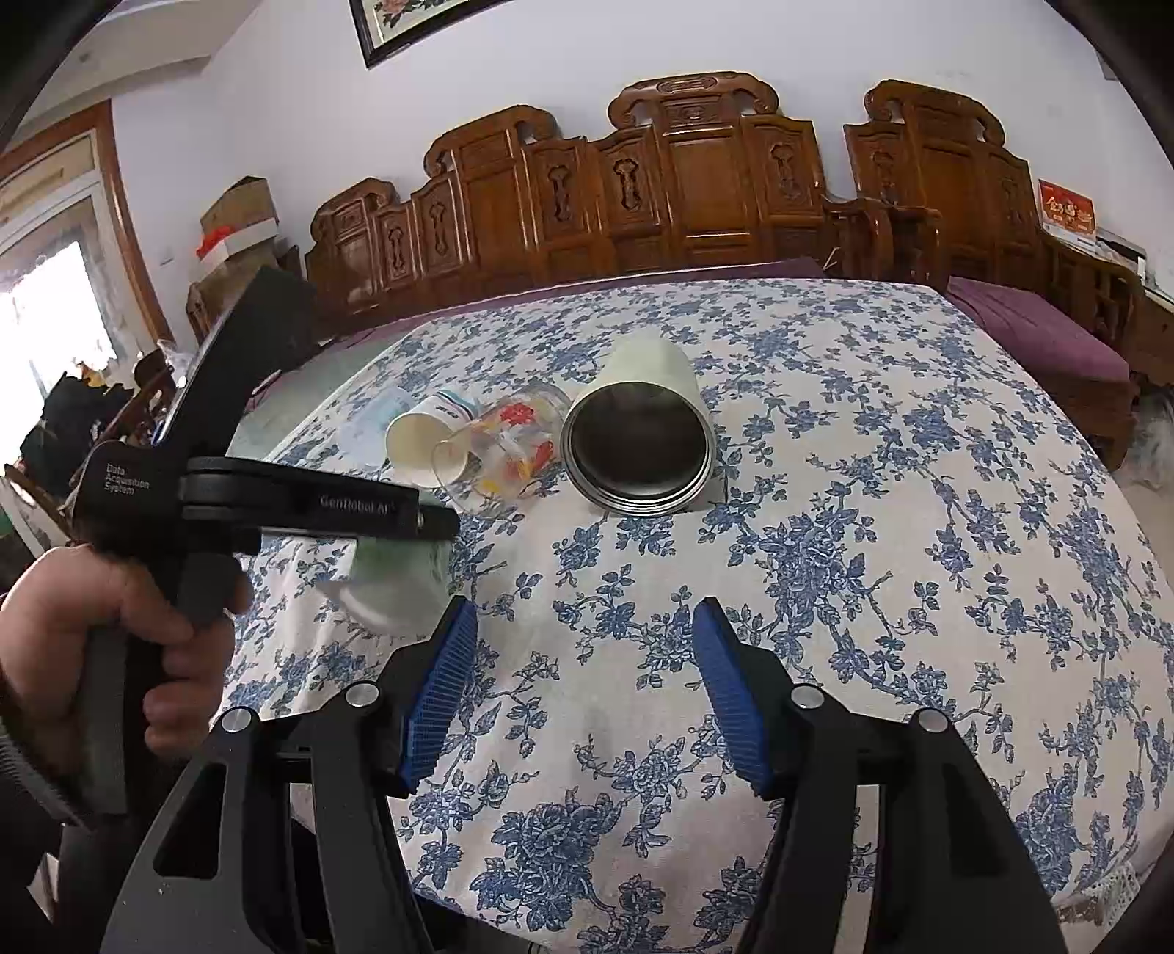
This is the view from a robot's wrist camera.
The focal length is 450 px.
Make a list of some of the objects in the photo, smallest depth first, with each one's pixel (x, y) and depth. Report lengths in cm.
white metal canister: [640, 439]; 29.4 cm
clear glass cup: [484, 467]; 34.1 cm
white paper cup: [412, 437]; 34.5 cm
wooden armchair: [699, 169]; 105.1 cm
carved wooden sofa: [695, 171]; 105.7 cm

